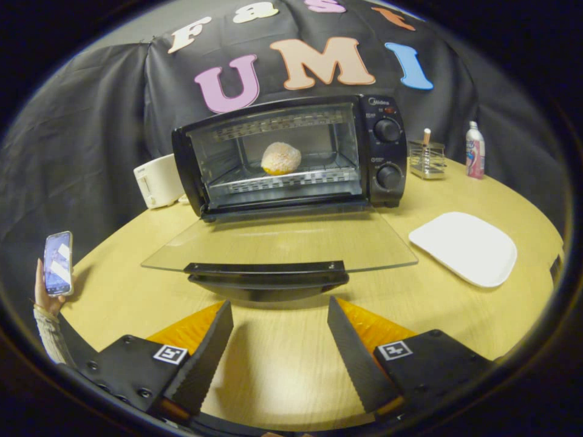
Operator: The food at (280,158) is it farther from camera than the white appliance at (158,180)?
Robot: nope
